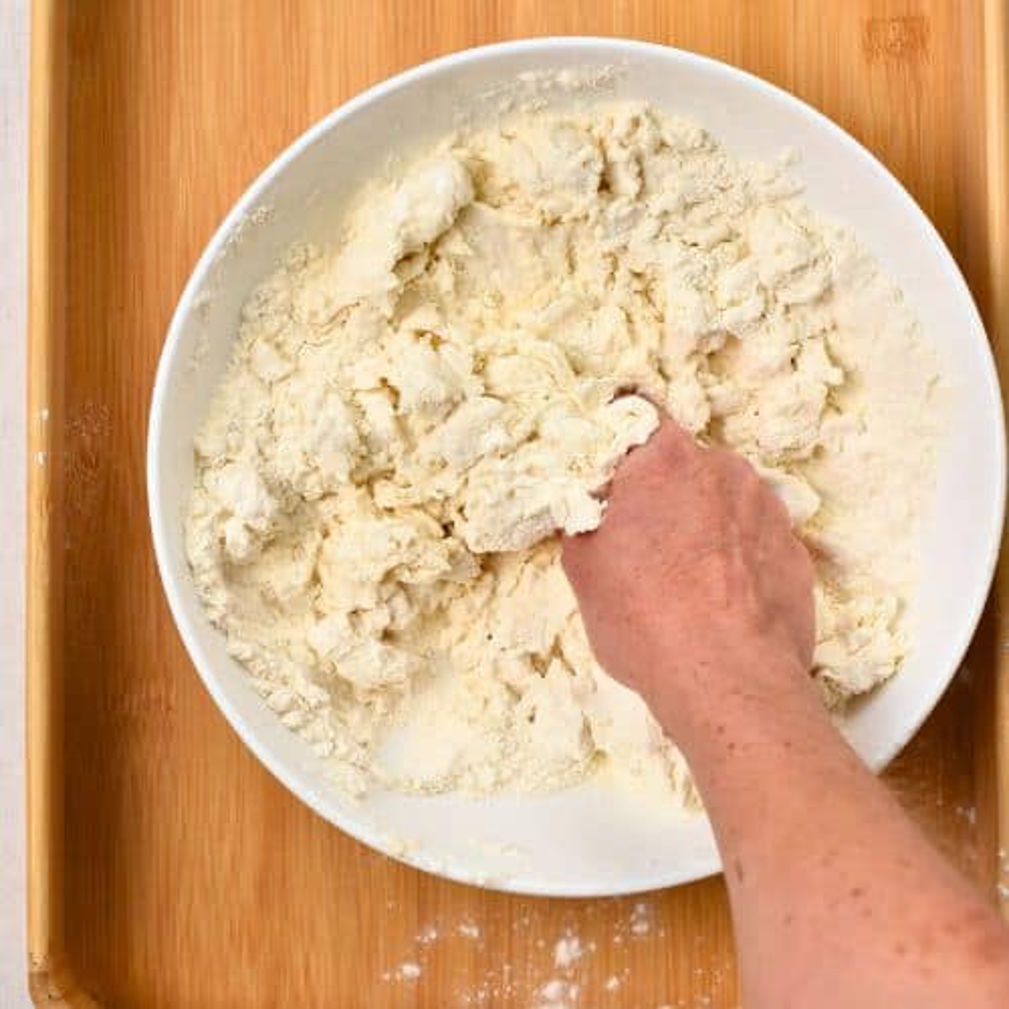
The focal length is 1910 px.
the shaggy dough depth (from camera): 67.0 centimetres
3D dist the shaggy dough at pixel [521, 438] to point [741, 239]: 11.0 centimetres
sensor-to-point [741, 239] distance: 68.9 centimetres
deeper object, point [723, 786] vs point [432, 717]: Point [432, 717]
